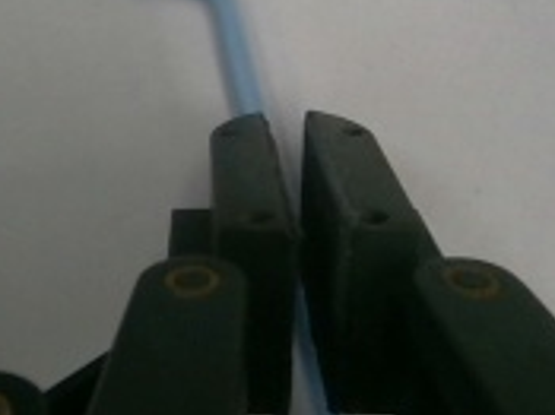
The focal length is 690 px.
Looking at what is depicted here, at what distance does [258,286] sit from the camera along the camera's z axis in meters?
0.077

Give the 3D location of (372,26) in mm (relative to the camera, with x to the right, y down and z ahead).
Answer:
(16, -31, 119)

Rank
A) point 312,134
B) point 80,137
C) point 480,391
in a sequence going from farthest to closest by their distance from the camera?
point 80,137, point 312,134, point 480,391

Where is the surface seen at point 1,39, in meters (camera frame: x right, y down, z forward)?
(-0.048, -0.029, 0.115)

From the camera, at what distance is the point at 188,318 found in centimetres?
6.6

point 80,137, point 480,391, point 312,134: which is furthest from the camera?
point 80,137

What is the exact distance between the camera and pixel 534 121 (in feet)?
0.390

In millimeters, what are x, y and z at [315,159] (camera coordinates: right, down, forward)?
(5, -6, 90)

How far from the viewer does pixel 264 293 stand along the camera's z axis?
0.077 m

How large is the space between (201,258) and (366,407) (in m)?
0.026

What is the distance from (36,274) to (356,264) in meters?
0.061

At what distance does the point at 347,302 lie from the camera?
7.8 cm

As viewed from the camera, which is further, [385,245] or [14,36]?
[14,36]

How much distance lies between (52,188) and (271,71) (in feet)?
0.138

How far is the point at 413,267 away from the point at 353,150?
0.065ft

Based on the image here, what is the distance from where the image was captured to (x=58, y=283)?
0.371 feet

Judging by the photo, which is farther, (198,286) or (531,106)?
(531,106)

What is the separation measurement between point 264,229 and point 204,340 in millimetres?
17

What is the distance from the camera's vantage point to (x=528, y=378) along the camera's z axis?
0.060 m

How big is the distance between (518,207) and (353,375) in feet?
0.171

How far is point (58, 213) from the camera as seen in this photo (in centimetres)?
11.4

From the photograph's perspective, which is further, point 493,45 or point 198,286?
point 493,45

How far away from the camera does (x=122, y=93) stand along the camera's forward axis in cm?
11.6
